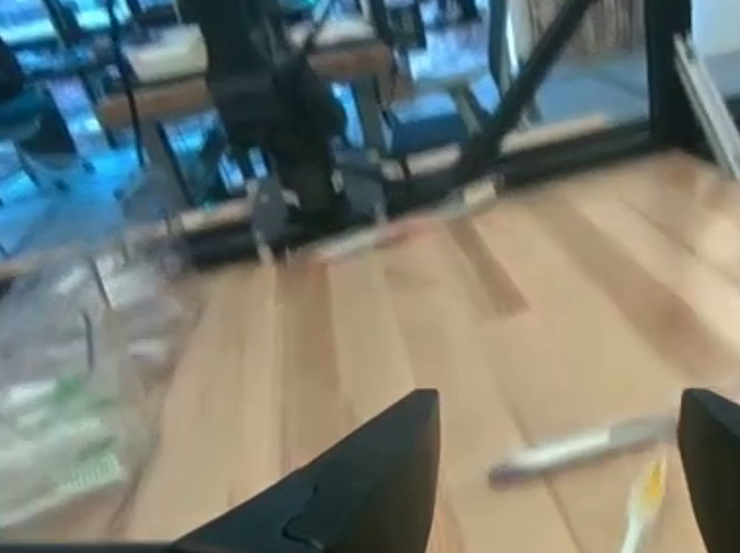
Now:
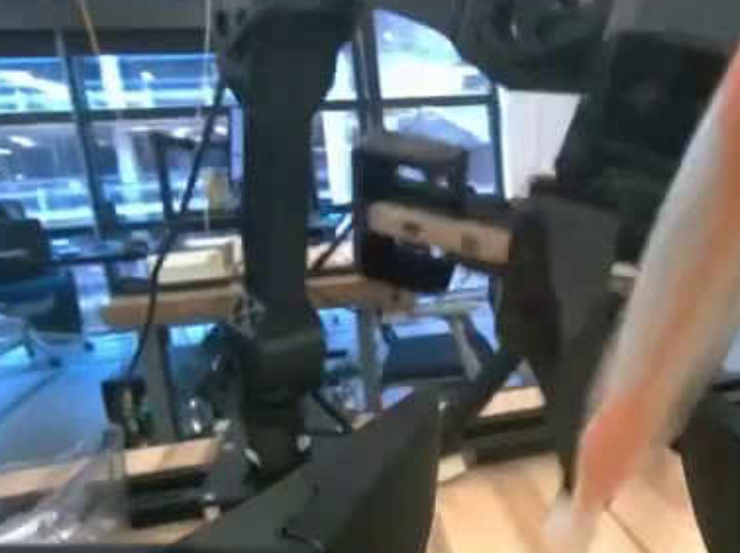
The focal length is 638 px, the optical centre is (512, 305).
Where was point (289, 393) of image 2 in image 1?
[315, 130]
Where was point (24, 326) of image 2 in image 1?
[18, 152]
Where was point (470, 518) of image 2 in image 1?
[506, 233]
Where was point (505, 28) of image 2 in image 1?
out of view
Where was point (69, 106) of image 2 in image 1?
out of view
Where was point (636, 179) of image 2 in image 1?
out of view
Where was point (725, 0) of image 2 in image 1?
out of view
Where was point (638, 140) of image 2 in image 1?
out of view
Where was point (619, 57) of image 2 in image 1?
moved
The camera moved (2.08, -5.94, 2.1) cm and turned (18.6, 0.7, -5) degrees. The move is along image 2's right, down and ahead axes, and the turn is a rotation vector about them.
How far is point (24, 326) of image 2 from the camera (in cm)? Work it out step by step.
Match in image 1: (18, 152)
Lens distortion: too large to triangulate
Depth ≈ 372.0 cm
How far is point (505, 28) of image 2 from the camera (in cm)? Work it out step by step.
Match in image 1: out of view, so can't triangulate
Depth ≈ 27.7 cm
